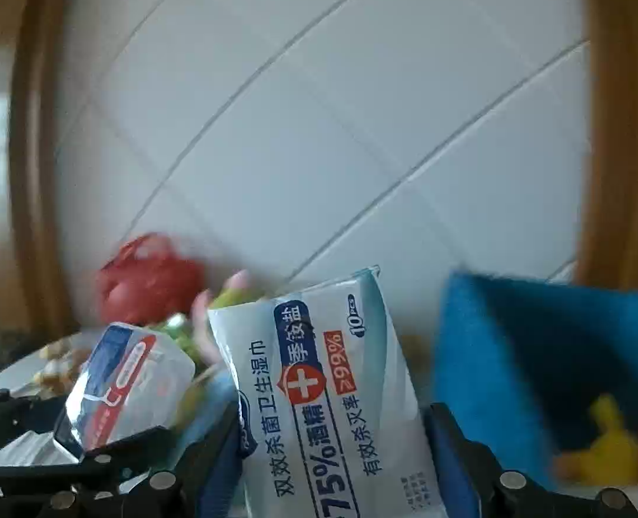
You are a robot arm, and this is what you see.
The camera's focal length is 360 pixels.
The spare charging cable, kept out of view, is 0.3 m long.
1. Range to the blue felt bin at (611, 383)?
20.2 inches
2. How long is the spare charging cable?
The spare charging cable is 0.3 m long.
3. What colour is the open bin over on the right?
The bin is blue.
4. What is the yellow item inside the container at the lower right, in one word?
Toy
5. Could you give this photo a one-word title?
Wipes
